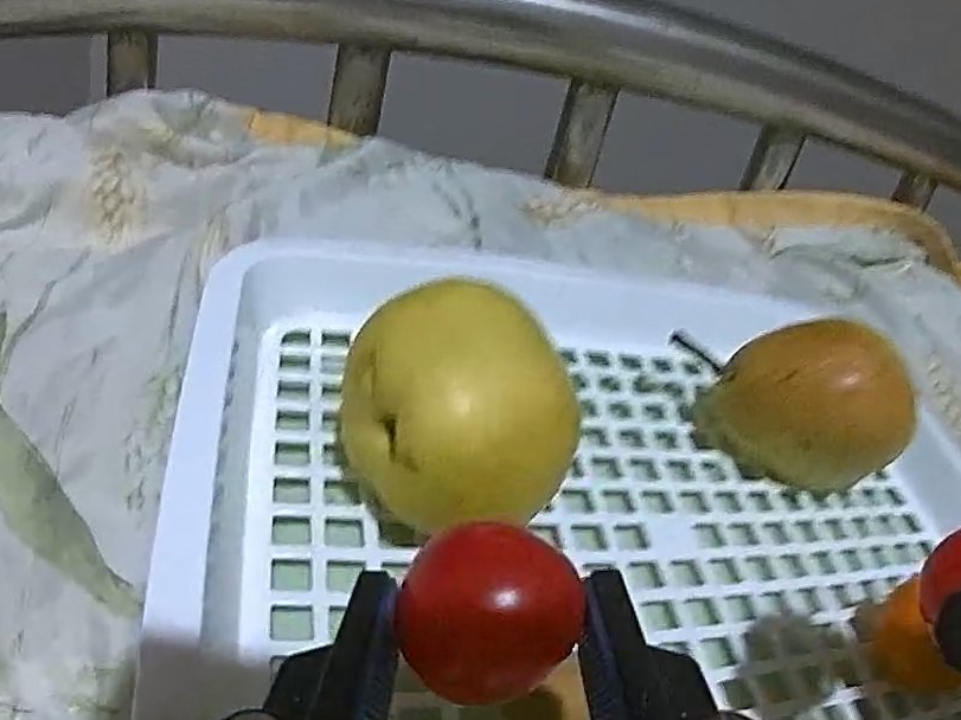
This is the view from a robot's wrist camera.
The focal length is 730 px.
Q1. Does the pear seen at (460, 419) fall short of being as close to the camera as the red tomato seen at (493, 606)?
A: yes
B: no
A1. A: yes

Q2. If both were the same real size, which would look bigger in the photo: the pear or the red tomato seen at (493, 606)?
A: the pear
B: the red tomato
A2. B: the red tomato

